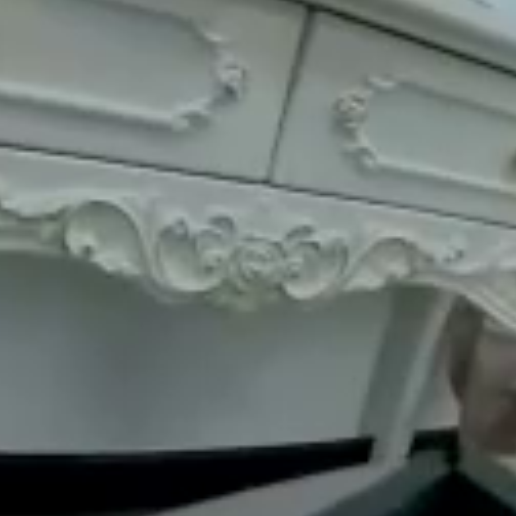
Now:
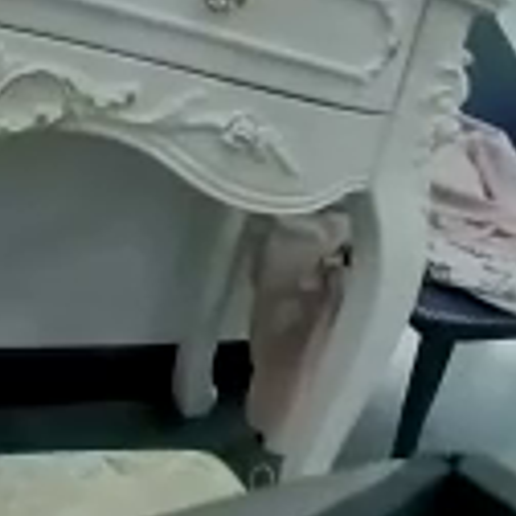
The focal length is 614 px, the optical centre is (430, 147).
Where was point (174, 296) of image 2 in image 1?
[376, 393]
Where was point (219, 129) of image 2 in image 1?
out of view
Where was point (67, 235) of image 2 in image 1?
[279, 343]
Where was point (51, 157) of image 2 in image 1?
hidden
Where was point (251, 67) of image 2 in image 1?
out of view
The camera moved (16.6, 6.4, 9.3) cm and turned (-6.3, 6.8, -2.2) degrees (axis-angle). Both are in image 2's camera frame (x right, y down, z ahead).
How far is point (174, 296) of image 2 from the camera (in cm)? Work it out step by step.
In image 1: (376, 393)
Lens distortion: too large to triangulate
Estimated depth ≈ 92.7 cm
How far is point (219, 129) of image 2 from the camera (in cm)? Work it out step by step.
In image 1: out of view, so can't triangulate
Estimated depth ≈ 43.4 cm
